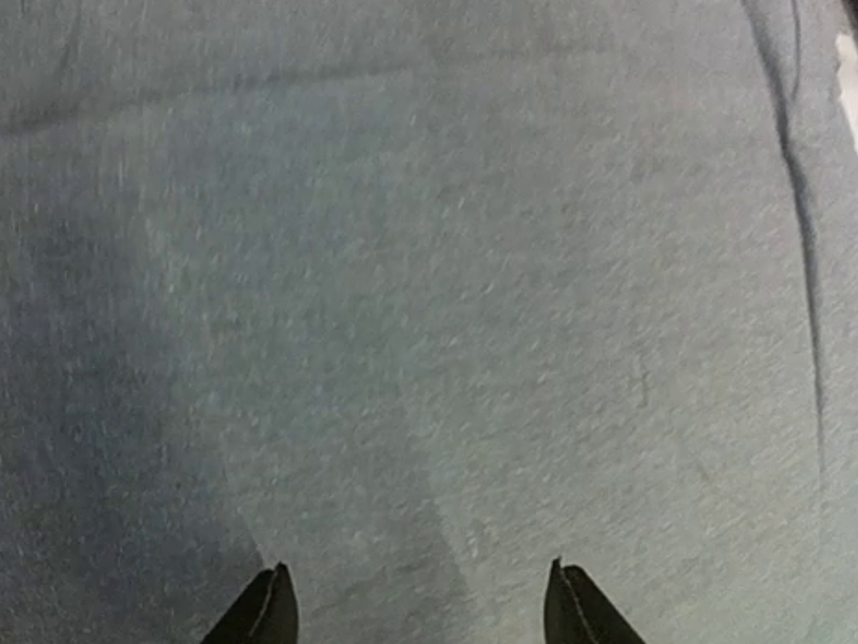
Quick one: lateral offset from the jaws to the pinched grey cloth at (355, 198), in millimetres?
Close to 13 millimetres left.

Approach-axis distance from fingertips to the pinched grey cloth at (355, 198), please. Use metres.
Still 0.055 metres.

